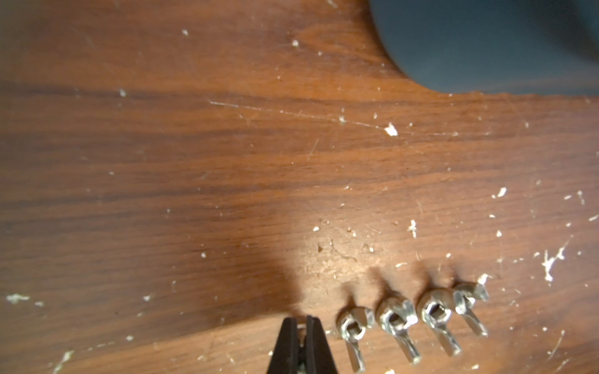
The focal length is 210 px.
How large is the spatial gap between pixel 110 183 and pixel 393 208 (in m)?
0.122

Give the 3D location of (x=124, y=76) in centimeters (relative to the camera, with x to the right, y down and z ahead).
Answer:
(-6.0, -4.1, 7.3)

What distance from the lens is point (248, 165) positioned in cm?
8.7

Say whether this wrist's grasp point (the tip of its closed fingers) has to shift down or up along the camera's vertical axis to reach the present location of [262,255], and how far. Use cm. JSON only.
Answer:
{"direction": "up", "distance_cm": 2.8}

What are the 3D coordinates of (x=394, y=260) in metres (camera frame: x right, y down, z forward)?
(0.051, 0.029, 0.115)

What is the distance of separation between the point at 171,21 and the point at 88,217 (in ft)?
0.239

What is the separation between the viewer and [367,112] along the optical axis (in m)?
0.093

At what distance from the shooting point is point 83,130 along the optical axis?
0.073 meters

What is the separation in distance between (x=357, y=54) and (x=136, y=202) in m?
0.105

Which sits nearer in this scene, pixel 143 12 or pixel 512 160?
pixel 143 12

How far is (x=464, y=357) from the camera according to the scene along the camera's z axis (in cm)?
14.8

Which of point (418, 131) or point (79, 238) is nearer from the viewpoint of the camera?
point (79, 238)

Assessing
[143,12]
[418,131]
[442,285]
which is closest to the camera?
[143,12]

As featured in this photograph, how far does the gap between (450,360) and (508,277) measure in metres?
0.066

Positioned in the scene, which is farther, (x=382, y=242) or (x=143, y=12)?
(x=382, y=242)

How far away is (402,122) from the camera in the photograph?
98 millimetres

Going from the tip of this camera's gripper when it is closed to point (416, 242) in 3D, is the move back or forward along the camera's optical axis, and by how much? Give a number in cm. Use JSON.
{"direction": "forward", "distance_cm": 2.0}

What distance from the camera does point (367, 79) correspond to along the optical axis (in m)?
0.090

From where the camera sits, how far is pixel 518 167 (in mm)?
119

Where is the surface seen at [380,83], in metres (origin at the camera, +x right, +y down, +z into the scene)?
(0.035, -0.049, 0.092)

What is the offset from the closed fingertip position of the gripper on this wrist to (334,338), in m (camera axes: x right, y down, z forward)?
(0.019, 0.020, 0.022)

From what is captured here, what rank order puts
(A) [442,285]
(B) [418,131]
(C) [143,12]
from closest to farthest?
(C) [143,12] → (B) [418,131] → (A) [442,285]

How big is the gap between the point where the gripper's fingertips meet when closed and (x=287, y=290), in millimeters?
15

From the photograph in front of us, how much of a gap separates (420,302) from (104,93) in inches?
6.83

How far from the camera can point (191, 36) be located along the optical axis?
7.4 centimetres

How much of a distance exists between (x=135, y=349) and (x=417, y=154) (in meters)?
0.156

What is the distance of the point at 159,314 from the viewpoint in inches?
3.66
